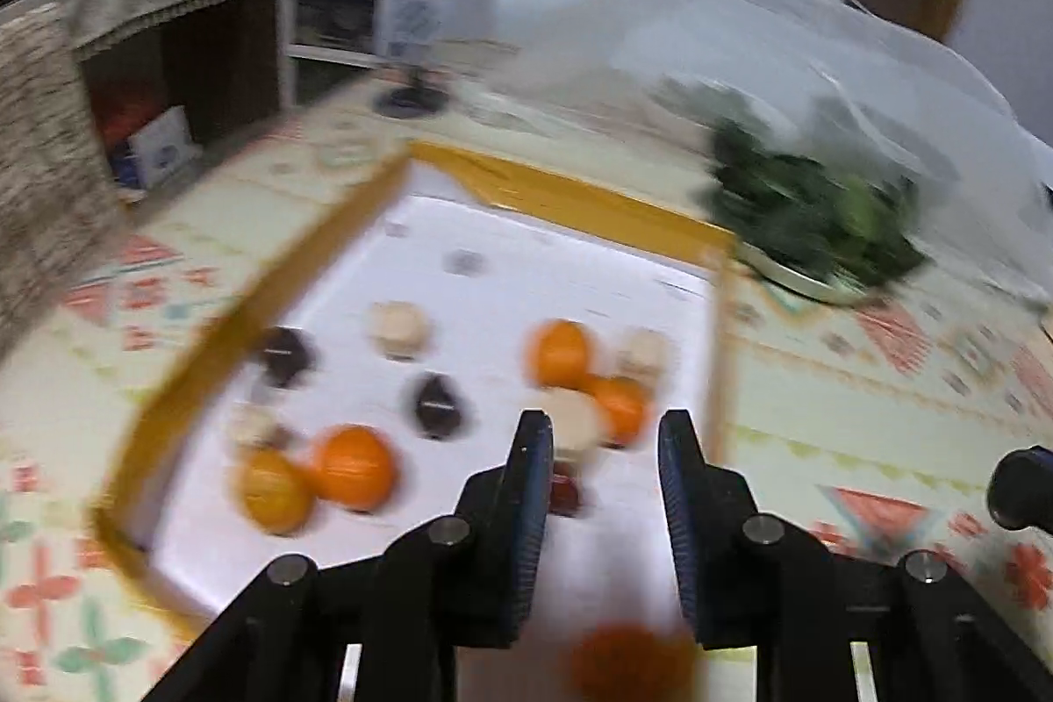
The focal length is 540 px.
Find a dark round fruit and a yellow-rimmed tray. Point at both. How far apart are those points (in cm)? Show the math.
Dark round fruit: at (437, 410), depth ≈ 22.5 cm
Yellow-rimmed tray: at (612, 239), depth ≈ 37.1 cm
Offset across the image ≈ 11.7 cm
Depth offset = 37.1 − 22.5 = 14.6 cm
Straight-line distance = √(offset across the image² + depth offset²) = √(11.7² + 14.6²) = 18.7 cm
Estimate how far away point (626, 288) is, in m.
0.349
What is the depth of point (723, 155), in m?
0.412
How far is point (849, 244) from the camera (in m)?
0.392
